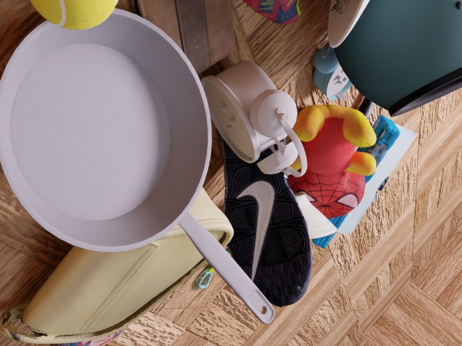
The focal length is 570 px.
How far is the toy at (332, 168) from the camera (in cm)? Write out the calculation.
Opposite edges: (330, 104), (330, 218)
Actual span ≈ 17.9 cm
Span in the image = 218 - 104 = 114 px
Depth = focal length × actual span / span in the image = 570 × 17.9 / 114 = 89.5 cm
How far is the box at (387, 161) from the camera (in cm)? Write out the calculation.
Opposite edges: (394, 122), (325, 248)
Actual span ≈ 26.2 cm
Span in the image = √((394 - 325)² + (248 - 122)²) = 144 px
Depth = focal length × actual span / span in the image = 570 × 26.2 / 144 = 103.7 cm
